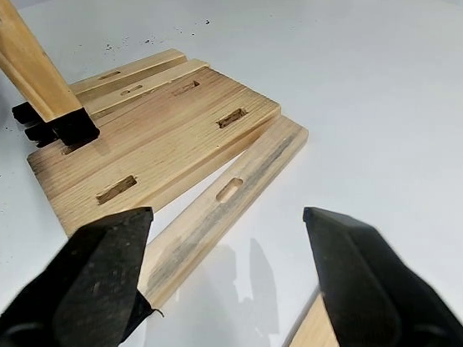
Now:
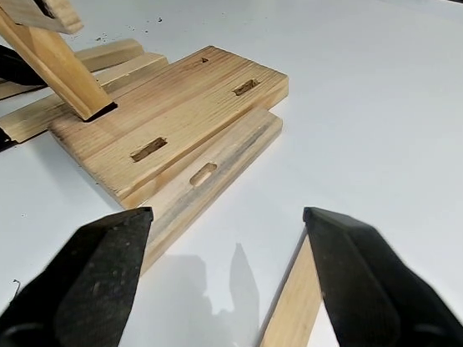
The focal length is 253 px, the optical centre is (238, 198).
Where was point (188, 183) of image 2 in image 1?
[214, 200]
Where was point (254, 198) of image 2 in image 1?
[281, 220]
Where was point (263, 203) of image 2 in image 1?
[290, 226]
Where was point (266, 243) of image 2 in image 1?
[288, 270]
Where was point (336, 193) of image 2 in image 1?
hidden
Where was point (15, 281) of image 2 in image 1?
hidden
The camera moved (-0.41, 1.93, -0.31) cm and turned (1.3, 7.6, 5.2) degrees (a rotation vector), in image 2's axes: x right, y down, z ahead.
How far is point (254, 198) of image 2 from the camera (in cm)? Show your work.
In image 1: (281, 220)
Lens distortion: small
Corrected for the turn = (281, 220) rotated by (-1.3, -7.6, -5.2) degrees = (249, 223)
Shift in y = 223 - 198 = 25 px
Pixels from centre = 223 - 198 = 25 px
Depth = (focal length × move down - pixels from centre × move ahead) / shift = (253 × 1.93 - 25 × (-0.31)) / 25 = (488.29 - (-7.75)) / 25 = 496.04 / 25 = 19.8 cm
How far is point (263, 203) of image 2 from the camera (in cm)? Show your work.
In image 1: (290, 226)
Lens distortion: small
Corrected for the turn = (290, 226) rotated by (-1.3, -7.6, -5.2) degrees = (258, 228)
Shift in y = 228 - 203 = 25 px
Pixels from centre = 228 - 198 = 30 px
Depth = (focal length × move down - pixels from centre × move ahead) / shift = (253 × 1.93 - 30 × (-0.31)) / 25 = (488.29 - (-9.3)) / 25 = 497.59 / 25 = 19.9 cm
